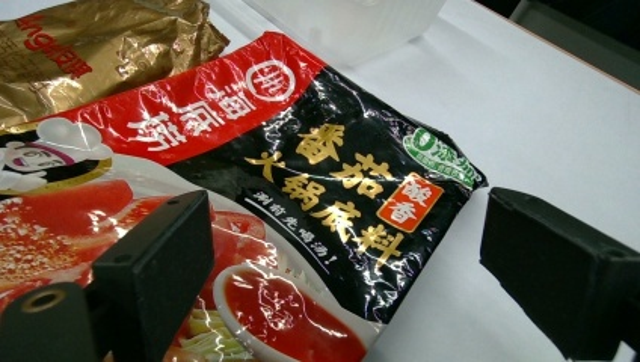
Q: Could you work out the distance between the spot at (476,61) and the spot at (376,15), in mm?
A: About 140 mm, straight-line.
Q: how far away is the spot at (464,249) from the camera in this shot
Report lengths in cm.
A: Roughly 16.8 cm from the viewpoint.
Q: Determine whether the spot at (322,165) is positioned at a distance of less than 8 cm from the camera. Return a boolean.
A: False
